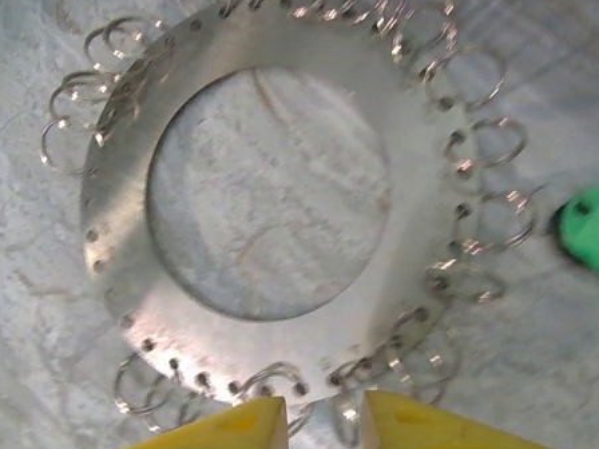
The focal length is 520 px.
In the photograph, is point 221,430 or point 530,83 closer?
point 221,430

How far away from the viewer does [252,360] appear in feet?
0.57

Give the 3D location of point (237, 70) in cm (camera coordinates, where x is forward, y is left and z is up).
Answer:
(18.5, 2.2, 5.5)

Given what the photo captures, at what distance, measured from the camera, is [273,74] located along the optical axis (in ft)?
0.59

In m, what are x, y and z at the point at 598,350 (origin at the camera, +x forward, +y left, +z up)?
(0.145, -0.085, -0.036)

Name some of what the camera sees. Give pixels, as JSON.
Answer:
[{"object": "keyring", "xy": [411, 249]}]

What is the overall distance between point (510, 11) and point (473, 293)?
0.09m

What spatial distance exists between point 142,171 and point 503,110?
12.6 centimetres

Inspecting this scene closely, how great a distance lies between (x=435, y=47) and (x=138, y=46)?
109mm

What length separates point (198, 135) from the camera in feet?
0.61

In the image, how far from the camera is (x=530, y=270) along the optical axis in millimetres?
152

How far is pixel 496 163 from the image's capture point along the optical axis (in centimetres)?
15.7

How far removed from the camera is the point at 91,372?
19.1 centimetres

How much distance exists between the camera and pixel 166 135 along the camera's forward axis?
0.19 m

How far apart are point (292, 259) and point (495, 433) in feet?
0.35

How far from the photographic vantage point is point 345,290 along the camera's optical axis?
6.58 inches

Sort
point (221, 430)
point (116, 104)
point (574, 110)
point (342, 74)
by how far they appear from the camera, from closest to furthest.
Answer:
1. point (221, 430)
2. point (574, 110)
3. point (342, 74)
4. point (116, 104)

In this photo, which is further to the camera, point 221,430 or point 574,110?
point 574,110
